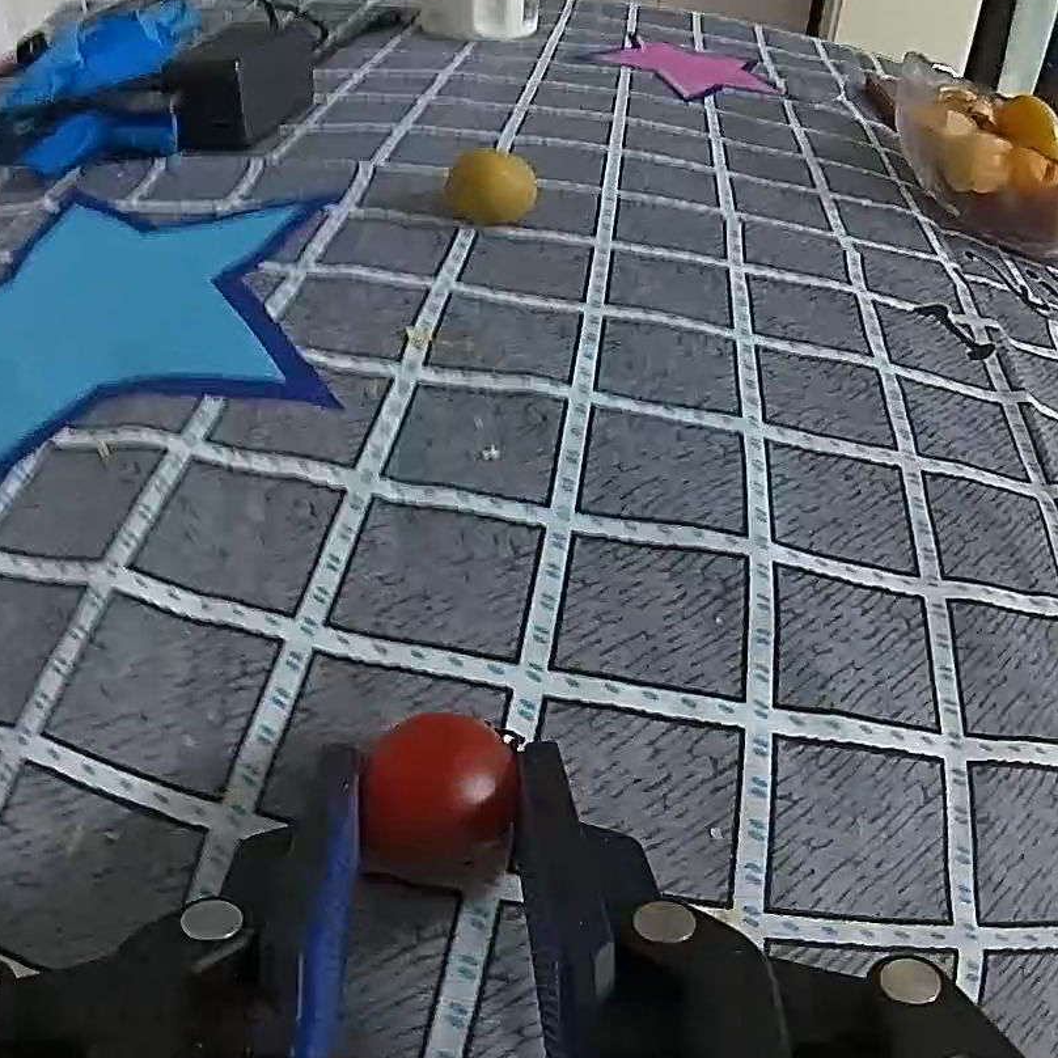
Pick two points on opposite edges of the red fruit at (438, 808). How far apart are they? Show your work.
True size ≈ 2.1 cm
Edges: (438, 714), (438, 860)
Size in the image = 860 - 714 = 146 px
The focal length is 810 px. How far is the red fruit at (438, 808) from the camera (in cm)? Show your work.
Distance from the camera = focal length · true size / size in the image = 810 · 2.1 / 146 = 11.7 cm
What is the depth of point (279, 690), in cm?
14.2
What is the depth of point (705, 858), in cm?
12.1
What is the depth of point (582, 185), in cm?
26.2
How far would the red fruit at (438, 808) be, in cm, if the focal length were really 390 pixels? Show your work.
Distance from the camera = focal length · true size / size in the image = 390 · 2.1 / 146 = 5.6 cm
